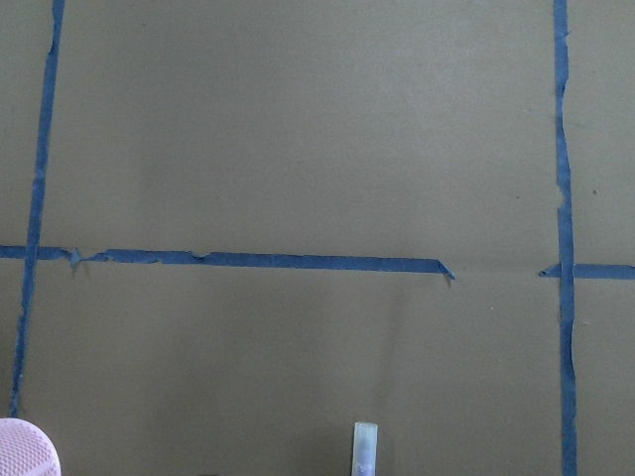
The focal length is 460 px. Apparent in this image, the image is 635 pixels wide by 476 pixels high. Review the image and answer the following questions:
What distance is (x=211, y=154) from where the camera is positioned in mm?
355

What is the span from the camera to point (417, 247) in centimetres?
33.7

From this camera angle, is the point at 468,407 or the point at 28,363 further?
the point at 28,363

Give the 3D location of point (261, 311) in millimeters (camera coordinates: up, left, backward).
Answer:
(-56, 42, -338)

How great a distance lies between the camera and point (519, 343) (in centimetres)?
32.4

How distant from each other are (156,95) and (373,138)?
0.175m

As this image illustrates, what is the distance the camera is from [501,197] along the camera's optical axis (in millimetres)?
338

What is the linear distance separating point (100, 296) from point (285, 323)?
141 millimetres

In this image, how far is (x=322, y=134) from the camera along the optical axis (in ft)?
1.153

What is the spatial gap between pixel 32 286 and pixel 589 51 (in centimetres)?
46.1

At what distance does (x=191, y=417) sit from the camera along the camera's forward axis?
1.087 ft

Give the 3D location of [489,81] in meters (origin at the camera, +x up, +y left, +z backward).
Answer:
(0.118, -0.130, -0.349)

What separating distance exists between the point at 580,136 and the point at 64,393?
0.427m

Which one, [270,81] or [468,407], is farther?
[270,81]

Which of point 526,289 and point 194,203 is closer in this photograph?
point 526,289

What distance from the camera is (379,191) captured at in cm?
34.4

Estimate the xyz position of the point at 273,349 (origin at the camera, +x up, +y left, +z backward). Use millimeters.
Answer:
(-82, 33, -334)

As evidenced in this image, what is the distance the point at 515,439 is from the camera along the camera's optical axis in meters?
0.317

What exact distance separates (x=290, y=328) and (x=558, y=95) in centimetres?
26.6

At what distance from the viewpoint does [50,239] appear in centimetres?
35.3

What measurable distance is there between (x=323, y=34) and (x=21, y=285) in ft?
0.997
